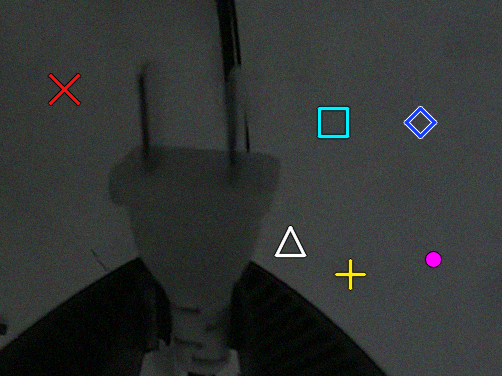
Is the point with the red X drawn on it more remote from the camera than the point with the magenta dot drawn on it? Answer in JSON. {"estimate": false}
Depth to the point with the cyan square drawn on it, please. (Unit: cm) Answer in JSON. {"estimate_cm": 18.4}
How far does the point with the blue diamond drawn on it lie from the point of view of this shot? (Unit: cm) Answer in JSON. {"estimate_cm": 18.5}
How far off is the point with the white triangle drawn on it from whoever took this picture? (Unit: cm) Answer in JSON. {"estimate_cm": 20.3}
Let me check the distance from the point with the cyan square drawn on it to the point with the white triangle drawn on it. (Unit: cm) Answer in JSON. {"estimate_cm": 4.2}
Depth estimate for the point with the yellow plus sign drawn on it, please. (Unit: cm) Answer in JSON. {"estimate_cm": 21.1}
